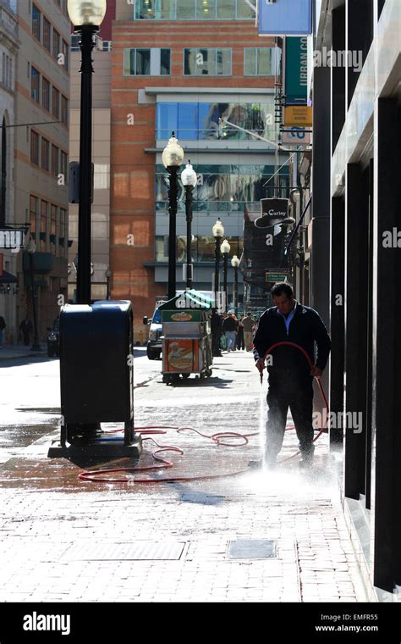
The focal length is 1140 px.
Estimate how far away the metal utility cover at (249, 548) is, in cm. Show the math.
Edges: (228, 549), (276, 549)
Actual size ≈ 31.4 cm
Apparent size = 276 - 228 = 48 px
Distance from the camera = focal length × actual size / apparent size = 1140 × 31.4 / 48 = 745.8 cm
